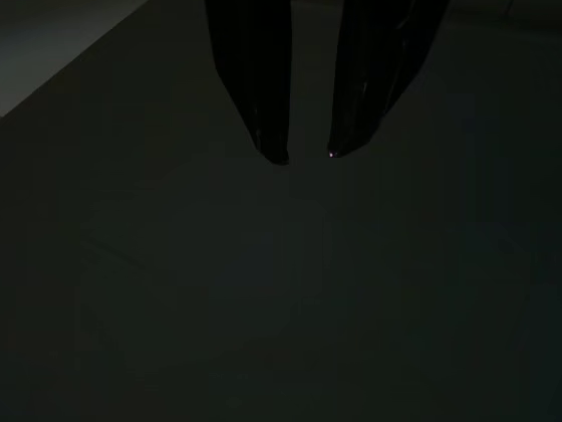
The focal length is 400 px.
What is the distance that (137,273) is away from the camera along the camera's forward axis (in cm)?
23.1

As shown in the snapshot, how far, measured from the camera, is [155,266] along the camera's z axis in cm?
23.6

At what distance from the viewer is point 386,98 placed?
8.0 centimetres

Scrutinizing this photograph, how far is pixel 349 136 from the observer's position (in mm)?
88
